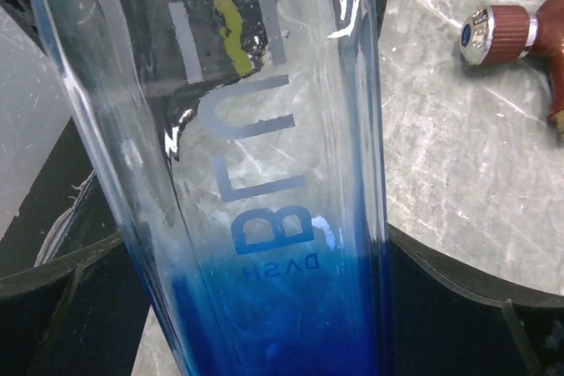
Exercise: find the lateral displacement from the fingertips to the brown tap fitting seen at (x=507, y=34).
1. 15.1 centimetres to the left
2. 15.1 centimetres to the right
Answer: 2
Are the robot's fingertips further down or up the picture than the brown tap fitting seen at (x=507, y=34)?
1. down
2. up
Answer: 1
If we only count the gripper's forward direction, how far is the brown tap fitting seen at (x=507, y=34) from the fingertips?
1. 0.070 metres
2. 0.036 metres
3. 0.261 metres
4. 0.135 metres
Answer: 4
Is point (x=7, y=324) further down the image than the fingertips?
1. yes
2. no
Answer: 1
